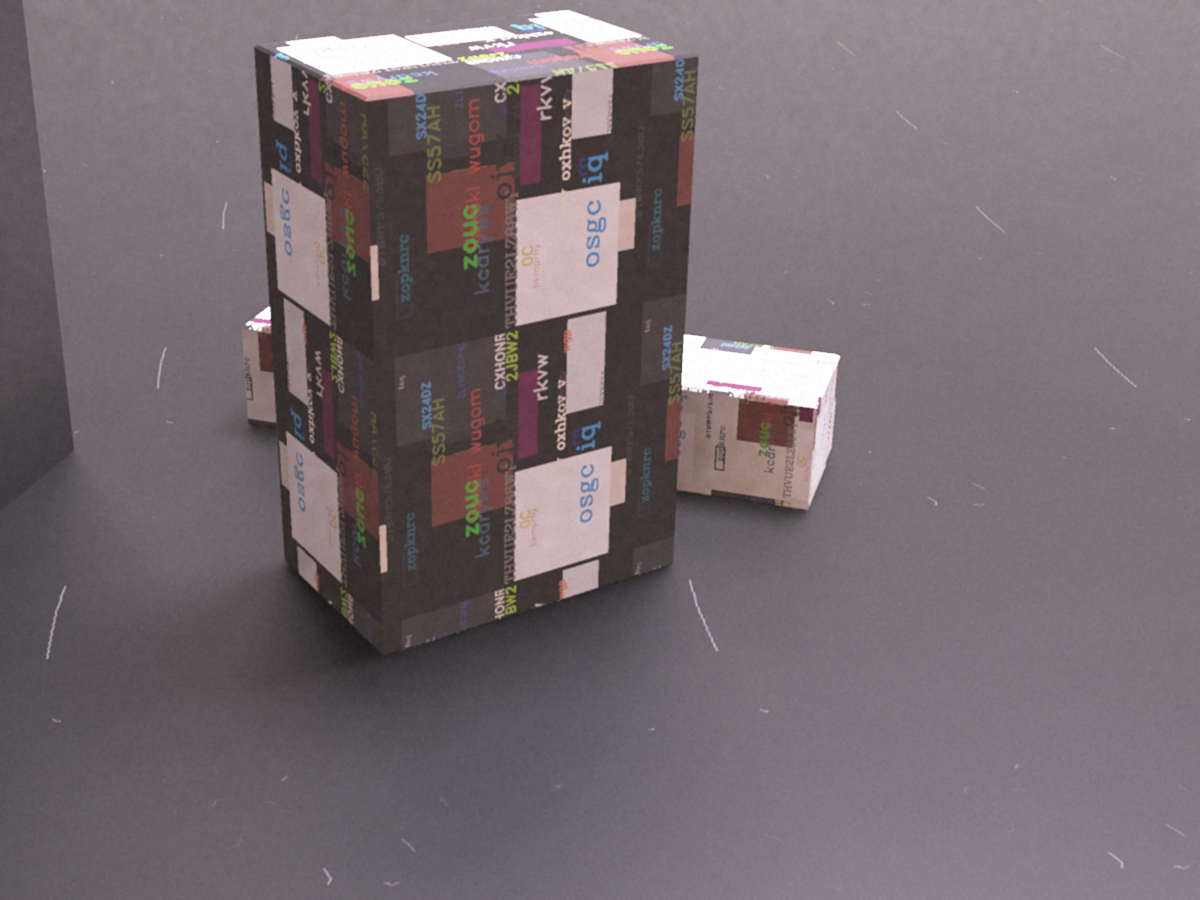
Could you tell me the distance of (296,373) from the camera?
50.1cm

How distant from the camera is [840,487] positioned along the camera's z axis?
599 millimetres

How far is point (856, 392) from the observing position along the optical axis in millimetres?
673

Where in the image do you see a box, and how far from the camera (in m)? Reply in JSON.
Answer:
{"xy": [476, 312], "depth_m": 0.468}

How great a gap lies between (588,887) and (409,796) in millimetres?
56

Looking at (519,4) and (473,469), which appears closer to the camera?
(473,469)

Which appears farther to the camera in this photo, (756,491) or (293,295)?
(756,491)

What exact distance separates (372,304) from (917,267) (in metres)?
0.415

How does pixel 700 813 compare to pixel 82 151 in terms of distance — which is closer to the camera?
pixel 700 813

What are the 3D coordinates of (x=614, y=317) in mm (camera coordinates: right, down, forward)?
(4, -38, 496)

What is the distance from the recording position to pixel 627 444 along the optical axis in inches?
20.35

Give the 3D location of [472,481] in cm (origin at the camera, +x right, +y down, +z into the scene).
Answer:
(-3.6, 0.9, 48.9)

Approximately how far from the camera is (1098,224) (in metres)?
0.871

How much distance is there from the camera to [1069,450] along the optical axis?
631mm

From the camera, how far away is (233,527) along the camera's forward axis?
0.562 meters

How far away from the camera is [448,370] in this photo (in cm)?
47.0

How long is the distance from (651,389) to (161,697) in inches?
6.45
